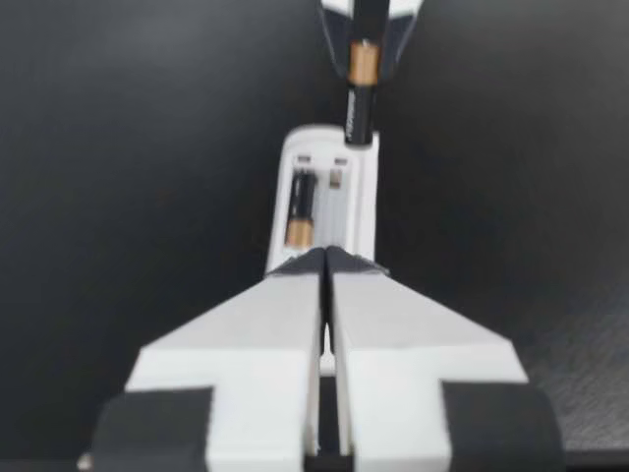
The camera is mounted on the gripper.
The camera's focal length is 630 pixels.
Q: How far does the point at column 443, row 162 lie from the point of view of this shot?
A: From where the picture was taken, the point at column 443, row 162 is about 36.1 centimeters away.
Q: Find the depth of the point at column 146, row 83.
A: The distance from the camera to the point at column 146, row 83 comes out to 38.3 centimeters.
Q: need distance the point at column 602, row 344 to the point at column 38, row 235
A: The actual distance between the point at column 602, row 344 and the point at column 38, row 235 is close to 29.8 centimeters.
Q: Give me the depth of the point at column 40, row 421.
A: The z-distance from the camera to the point at column 40, row 421 is 29.1 centimeters.
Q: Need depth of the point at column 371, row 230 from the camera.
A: The estimated depth of the point at column 371, row 230 from the camera is 32.7 centimeters.
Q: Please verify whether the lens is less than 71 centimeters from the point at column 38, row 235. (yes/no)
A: yes
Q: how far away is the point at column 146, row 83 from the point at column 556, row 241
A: Taking depth into account, the point at column 556, row 241 and the point at column 146, row 83 are 25.7 centimeters apart.
